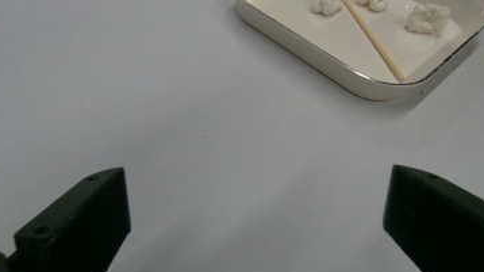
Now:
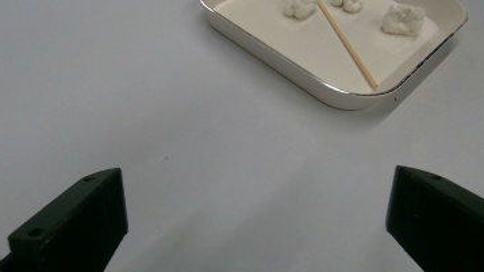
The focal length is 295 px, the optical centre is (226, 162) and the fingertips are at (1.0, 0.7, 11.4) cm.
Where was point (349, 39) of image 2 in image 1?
[375, 35]
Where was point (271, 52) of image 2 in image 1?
[303, 42]
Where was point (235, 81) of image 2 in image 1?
[267, 71]
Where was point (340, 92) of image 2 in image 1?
[369, 80]
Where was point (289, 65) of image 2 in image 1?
[321, 55]
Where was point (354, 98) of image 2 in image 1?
[384, 86]
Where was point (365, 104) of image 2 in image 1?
[393, 95]
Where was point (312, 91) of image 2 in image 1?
[341, 81]
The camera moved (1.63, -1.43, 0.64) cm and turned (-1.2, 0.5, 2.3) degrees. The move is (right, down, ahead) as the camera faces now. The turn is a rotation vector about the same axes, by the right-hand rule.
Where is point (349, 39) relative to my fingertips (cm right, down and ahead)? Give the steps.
Match in image 1: (375, 35)
Lens distortion: small
Without the rotation = (375, 35) rotated by (1.2, -0.5, -2.3) degrees = (368, 22)
Shift in x = 368 - 349 = 19 px
Pixels from centre = 368 - 226 = 142 px
Depth = (focal length * move right - pixels from centre * move ahead) / shift = (295 * 1.63 - 142 * 0.64) / 19 = (480.85 - 90.88) / 19 = 389.97 / 19 = 20.5 cm
Right of the camera ~ 8.6 cm
Down from the camera ~ -8.7 cm
Offset = (right, down, depth) - fingertips = (8.6, -8.7, 20.5) - (1.0, 0.7, 11.4) = (7.6, -9.4, 9.1) cm
Between the fingers? no
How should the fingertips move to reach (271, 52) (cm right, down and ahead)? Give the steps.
Match in image 1: (303, 42)
Lens distortion: small
Without the rotation = (303, 42) rotated by (1.2, -0.5, -2.3) degrees = (296, 32)
Shift in x = 296 - 271 = 25 px
Pixels from centre = 296 - 226 = 70 px
Depth = (focal length * move right - pixels from centre * move ahead) / shift = (295 * 1.63 - 70 * 0.64) / 25 = (480.85 - 44.8) / 25 = 436.05 / 25 = 17.4 cm
Right of the camera = (x - centre x) * depth / focal length = (271 - 226) * 17.4 / 295 = 2.7 cm
Down from the camera = (y - centre y) * depth / focal length = (52 - 162) * 17.4 / 295 = -6.5 cm
Offset = (right, down, depth) - fingertips = (2.7, -6.5, 17.4) - (1.0, 0.7, 11.4) = (1.7, -7.2, 6.0) cm
Between the fingers? no
